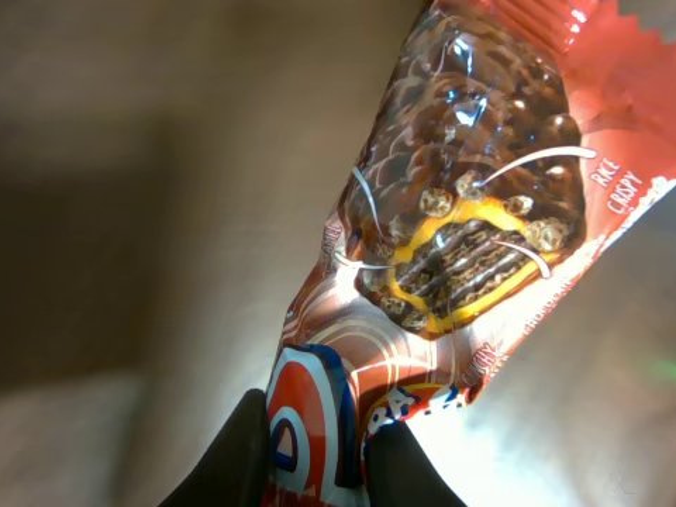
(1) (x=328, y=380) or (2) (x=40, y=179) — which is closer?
(1) (x=328, y=380)

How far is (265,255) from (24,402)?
8.8 cm

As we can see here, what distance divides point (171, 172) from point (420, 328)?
109 millimetres

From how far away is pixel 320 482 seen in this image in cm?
7.0

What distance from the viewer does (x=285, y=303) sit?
0.538 feet

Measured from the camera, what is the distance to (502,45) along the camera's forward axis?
0.260 feet

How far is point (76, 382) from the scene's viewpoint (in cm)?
13.9

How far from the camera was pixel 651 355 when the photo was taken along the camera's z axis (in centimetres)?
23.1

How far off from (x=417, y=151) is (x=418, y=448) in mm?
48

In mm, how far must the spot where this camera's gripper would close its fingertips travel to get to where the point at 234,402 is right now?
71

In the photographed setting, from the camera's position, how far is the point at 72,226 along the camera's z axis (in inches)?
5.50

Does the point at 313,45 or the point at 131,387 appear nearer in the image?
the point at 131,387

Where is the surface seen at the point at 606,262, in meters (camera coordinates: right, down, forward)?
(0.126, 0.004, 0.222)

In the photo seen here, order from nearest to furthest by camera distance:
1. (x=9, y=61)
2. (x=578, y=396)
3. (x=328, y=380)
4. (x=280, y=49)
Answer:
(x=328, y=380), (x=9, y=61), (x=280, y=49), (x=578, y=396)

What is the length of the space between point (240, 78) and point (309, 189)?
4.6 cm

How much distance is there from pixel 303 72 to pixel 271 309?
0.289ft

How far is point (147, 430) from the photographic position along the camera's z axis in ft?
0.480

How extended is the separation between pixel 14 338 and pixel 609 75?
164 millimetres

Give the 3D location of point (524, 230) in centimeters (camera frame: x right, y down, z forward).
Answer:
(3.0, -0.4, 7.6)

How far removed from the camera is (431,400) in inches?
2.97

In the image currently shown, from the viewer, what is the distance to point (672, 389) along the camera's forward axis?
23.5 cm

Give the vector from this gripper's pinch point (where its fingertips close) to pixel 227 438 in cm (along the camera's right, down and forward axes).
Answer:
(-1.1, -0.4, -2.4)

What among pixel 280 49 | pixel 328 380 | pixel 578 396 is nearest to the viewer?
pixel 328 380

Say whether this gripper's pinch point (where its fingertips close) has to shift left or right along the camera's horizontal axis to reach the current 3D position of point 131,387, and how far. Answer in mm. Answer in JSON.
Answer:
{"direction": "left", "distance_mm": 61}

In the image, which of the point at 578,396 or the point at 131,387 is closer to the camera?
the point at 131,387

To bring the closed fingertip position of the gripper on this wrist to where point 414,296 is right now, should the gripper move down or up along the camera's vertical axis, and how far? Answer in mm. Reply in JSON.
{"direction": "up", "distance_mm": 26}

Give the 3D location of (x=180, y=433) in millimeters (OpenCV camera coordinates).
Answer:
(-53, 60, 150)
